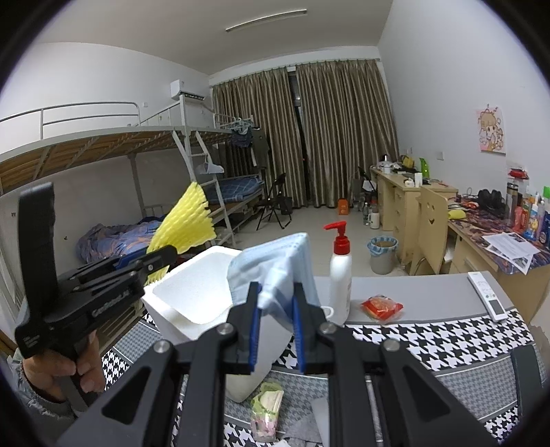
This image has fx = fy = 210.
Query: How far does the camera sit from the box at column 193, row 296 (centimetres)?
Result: 34.1 cm
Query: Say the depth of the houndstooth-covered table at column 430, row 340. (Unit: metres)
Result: 0.269 m
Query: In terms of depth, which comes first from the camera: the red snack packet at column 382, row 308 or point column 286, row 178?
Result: the red snack packet at column 382, row 308
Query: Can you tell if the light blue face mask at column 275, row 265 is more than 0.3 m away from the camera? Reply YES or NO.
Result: NO
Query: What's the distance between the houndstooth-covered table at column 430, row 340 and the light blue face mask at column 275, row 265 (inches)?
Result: 14.5 in
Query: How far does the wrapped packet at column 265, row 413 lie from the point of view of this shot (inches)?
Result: 7.6 in
